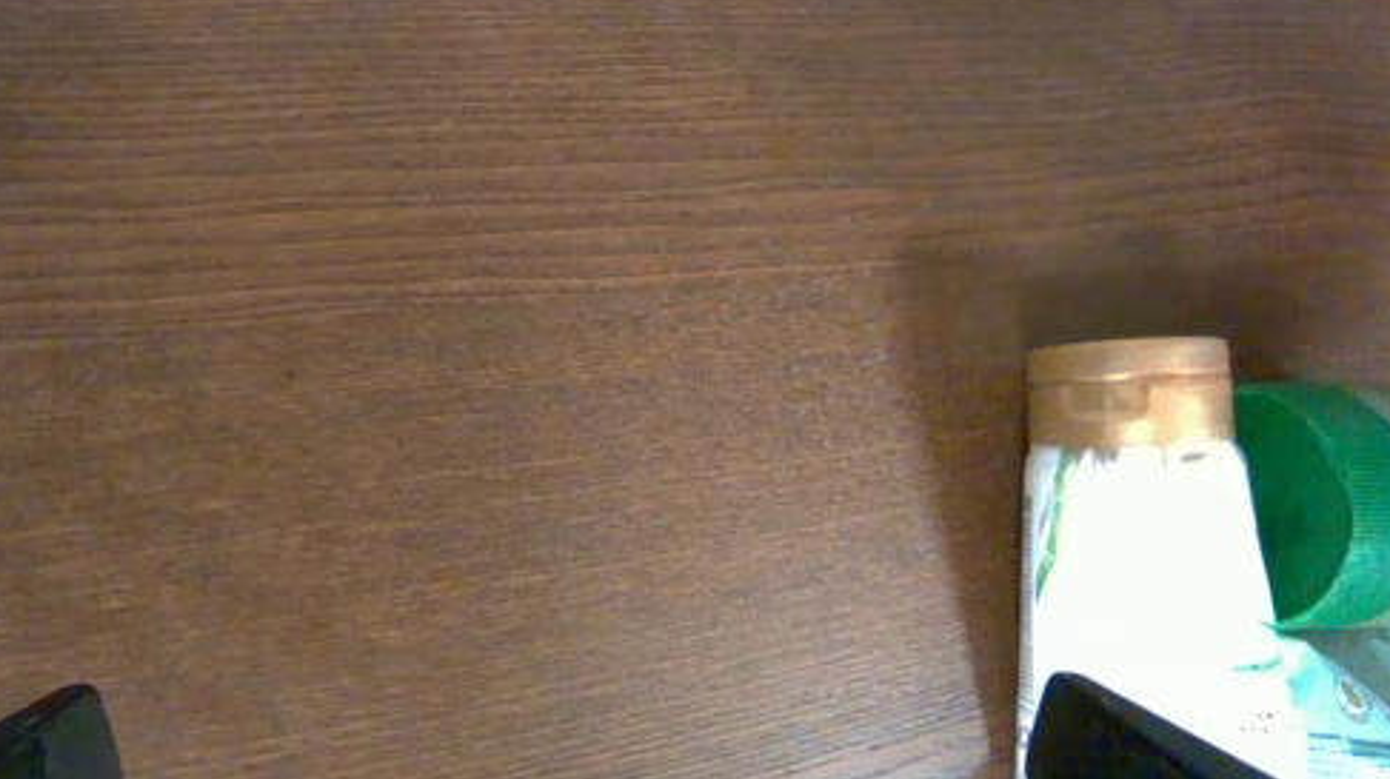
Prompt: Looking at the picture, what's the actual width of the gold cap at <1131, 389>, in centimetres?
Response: 2.7 centimetres.

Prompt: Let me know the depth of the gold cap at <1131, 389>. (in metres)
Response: 0.236 metres.

